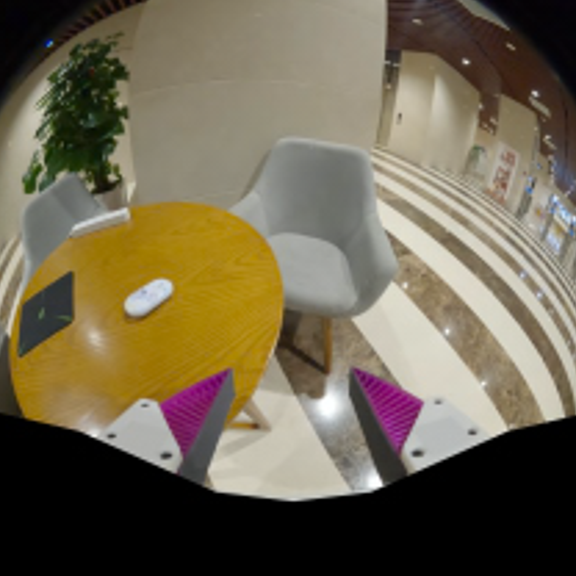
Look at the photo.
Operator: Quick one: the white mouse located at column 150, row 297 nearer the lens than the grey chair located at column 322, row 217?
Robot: yes
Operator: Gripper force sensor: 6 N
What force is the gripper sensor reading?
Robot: The gripper force sensor reads 6 N.
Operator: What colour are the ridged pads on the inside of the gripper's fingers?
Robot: The ridged pads are magenta.
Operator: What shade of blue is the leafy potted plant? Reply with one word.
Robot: Green
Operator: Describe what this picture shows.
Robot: A gripper reaches towards a round wooden table with a few items on it, with grey chairs, a leafy plant and a striped shiny floor around it.
